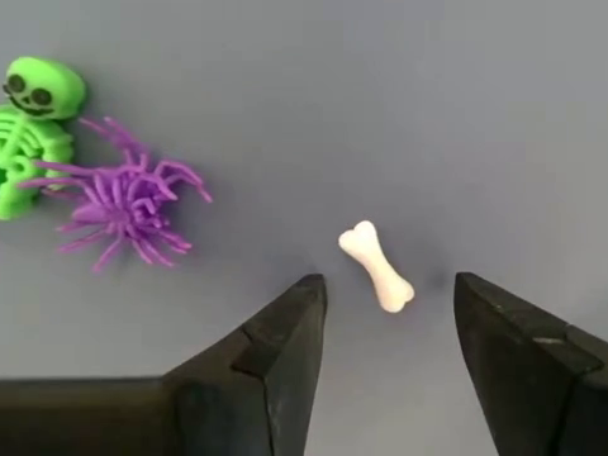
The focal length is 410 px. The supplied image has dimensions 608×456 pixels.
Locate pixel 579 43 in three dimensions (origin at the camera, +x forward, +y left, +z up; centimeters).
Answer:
(9.1, -6.5, 4.4)

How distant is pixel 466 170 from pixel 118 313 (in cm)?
9.4

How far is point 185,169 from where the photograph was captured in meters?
0.096

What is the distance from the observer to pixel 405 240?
10.4cm

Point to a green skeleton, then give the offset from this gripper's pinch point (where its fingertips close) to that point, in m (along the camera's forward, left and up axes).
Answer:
(8, 133), offset (-0.021, 0.079, 0.037)

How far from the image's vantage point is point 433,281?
0.108 metres

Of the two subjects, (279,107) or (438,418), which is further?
(438,418)

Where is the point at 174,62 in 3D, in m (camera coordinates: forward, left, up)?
(0.092, 0.028, 0.036)

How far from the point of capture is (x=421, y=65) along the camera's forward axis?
3.65 inches

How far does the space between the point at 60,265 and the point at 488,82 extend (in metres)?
0.111

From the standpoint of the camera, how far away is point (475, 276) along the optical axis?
0.097m

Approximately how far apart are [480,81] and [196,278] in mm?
84

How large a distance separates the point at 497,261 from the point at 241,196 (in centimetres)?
6.9

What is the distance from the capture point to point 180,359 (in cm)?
11.3

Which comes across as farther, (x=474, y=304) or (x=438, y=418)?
(x=438, y=418)

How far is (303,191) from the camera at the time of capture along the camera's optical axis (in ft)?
0.330

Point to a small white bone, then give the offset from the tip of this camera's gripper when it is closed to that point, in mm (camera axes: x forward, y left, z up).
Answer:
(376, 265), offset (-5, 3, 9)

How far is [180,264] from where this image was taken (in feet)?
0.345

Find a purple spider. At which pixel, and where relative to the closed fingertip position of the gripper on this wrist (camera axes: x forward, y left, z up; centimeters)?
[126,202], offset (-1.4, 6.0, 2.4)

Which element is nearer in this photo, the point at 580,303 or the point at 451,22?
the point at 451,22
